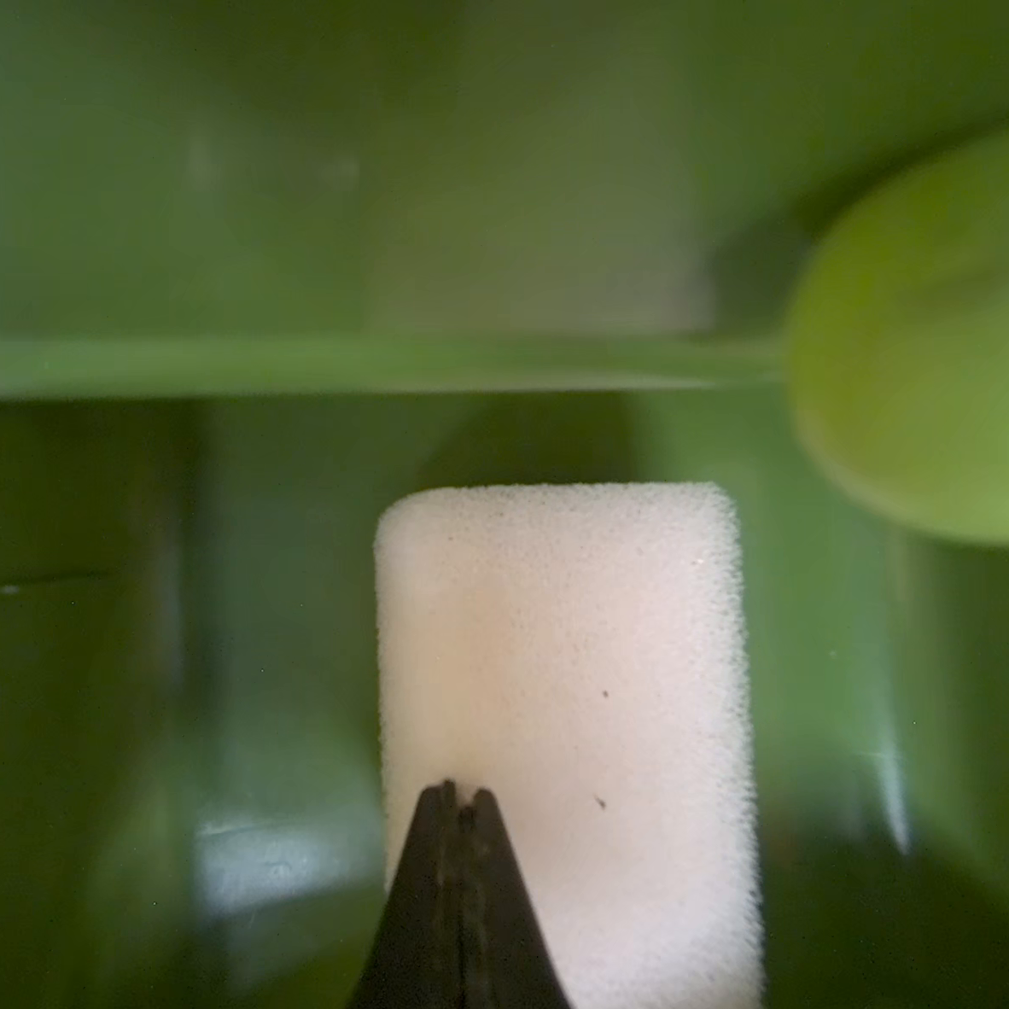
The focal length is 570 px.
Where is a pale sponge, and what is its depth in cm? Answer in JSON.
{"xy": [564, 691], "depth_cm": 9.9}
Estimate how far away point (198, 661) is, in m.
0.13
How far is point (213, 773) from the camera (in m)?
0.13
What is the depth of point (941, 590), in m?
0.14
